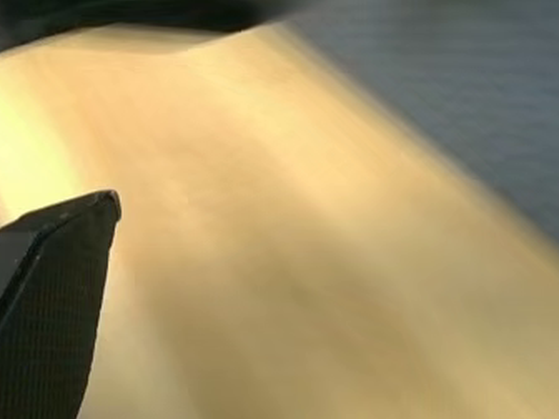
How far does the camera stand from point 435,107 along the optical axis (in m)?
0.442

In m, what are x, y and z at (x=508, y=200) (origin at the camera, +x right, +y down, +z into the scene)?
(0.144, -0.006, 0.412)

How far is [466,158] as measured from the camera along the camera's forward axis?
0.435 m

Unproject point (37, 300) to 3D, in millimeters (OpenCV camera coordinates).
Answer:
(-27, 10, 75)

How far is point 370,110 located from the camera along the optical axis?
1.573 ft

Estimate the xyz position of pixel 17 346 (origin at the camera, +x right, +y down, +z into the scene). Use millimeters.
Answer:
(-28, 14, 71)

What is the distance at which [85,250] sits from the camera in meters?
0.091

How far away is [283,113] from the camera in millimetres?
476

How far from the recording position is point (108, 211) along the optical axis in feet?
0.332

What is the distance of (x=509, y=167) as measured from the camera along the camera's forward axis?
1.305 ft

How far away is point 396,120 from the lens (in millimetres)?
474

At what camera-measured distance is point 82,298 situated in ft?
0.291
